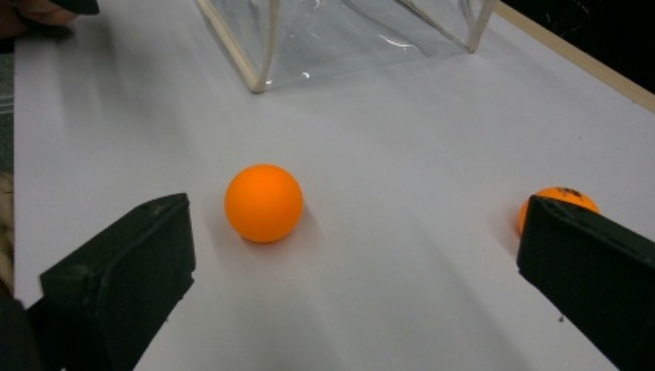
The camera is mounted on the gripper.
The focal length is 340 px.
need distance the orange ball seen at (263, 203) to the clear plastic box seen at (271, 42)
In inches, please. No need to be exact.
5 in
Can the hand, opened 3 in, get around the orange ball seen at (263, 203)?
Yes
